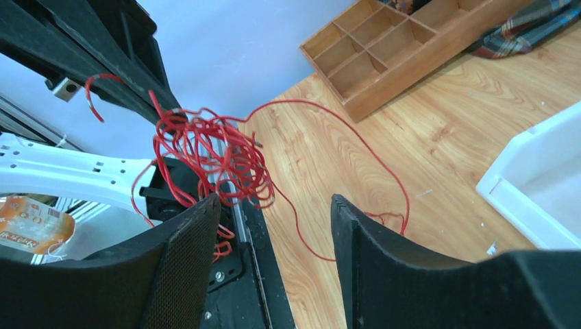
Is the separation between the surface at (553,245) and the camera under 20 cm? Nope
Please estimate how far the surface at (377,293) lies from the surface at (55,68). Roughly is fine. 17 cm
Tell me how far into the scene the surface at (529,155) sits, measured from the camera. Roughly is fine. 28 cm
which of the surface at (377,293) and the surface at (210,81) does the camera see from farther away The surface at (210,81)
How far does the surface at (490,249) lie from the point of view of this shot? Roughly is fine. 30 cm
